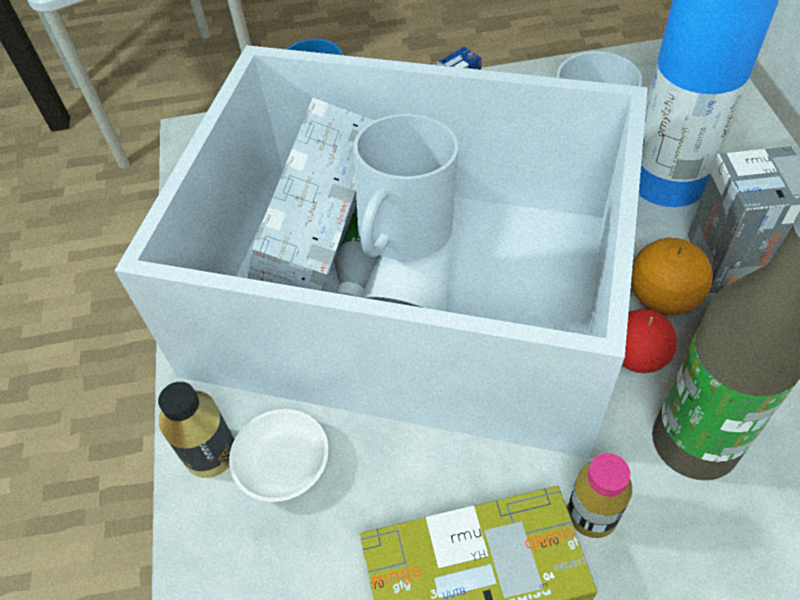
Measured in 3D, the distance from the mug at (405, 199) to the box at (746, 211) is 0.31m.
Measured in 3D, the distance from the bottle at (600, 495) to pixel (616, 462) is 0.03m.
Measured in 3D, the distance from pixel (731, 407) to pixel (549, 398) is 0.13m.
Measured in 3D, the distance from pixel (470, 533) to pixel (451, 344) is 0.15m.
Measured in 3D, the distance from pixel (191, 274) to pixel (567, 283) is 0.38m.
